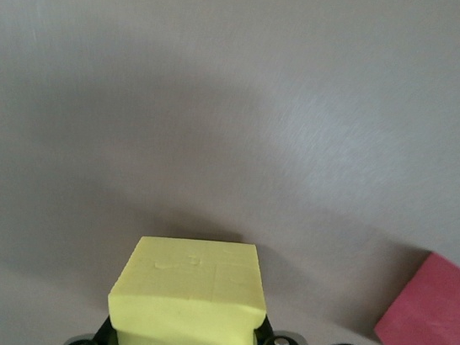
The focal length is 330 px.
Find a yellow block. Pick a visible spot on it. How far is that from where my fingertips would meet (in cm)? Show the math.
Where the fingertips would meet: at (189, 313), depth ≈ 16.4 cm
Yellow block: at (187, 302), depth ≈ 12.6 cm
Forward = object depth − fingertip depth = 12.6 − 16.4 = -3.8 cm
Right of the fingertips ≈ 0.2 cm
Down from the fingertips ≈ -1.8 cm
Straight-line distance = √(forward² + right² + down²) = √((-3.8)² + 0.2² + (-1.8)²) = 4.2 cm
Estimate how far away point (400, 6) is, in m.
0.160
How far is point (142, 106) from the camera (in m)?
0.174
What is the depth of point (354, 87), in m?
0.169
